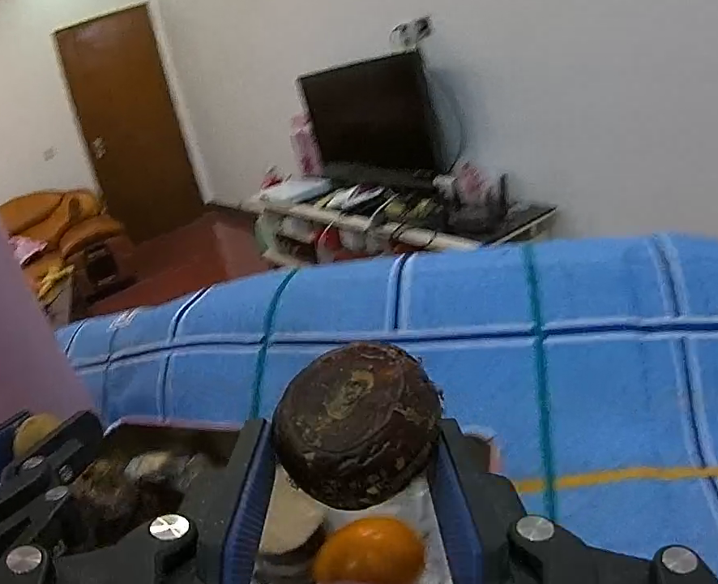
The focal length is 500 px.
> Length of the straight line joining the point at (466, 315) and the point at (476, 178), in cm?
Somewhere around 136.7cm.
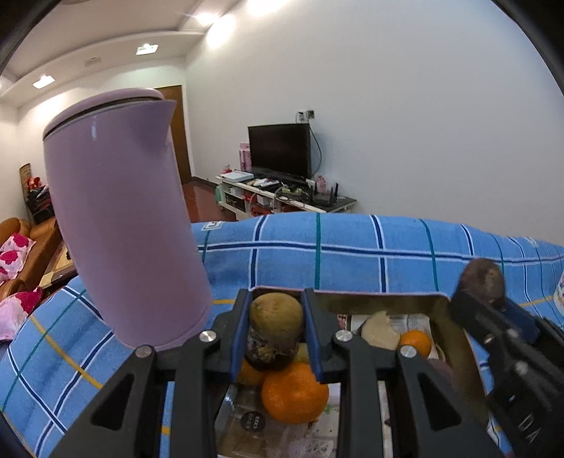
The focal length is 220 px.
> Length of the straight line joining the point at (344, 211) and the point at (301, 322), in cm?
Somewhere around 148.1cm.
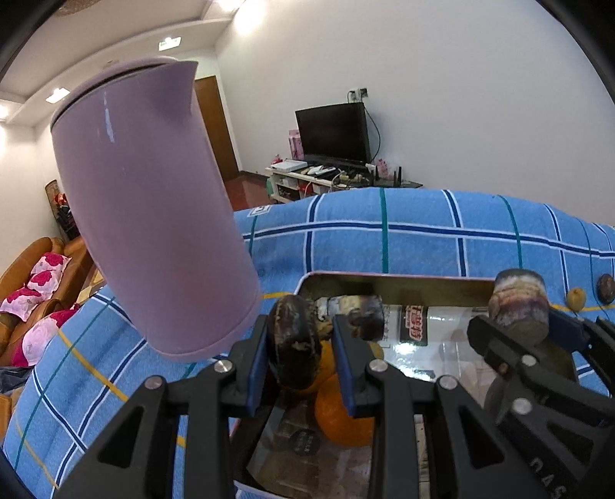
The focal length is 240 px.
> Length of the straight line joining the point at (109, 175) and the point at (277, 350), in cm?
Somewhere around 13.1cm.
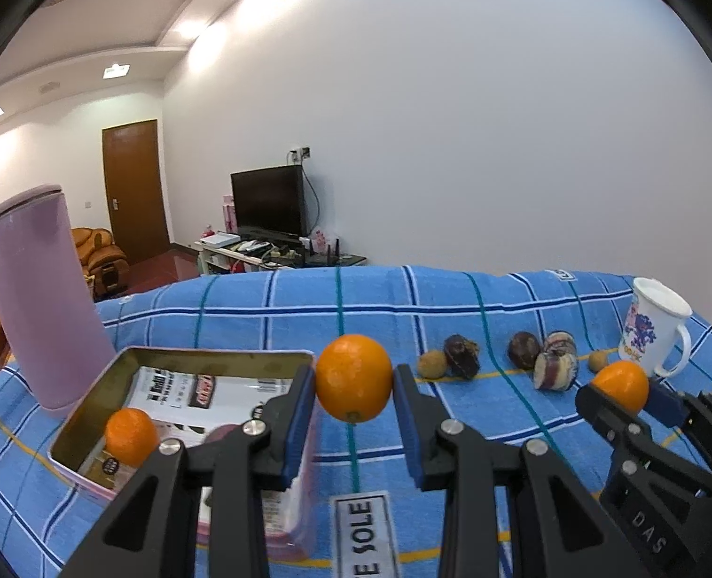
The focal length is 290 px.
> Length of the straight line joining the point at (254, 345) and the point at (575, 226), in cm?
Somewhere around 122.6cm.
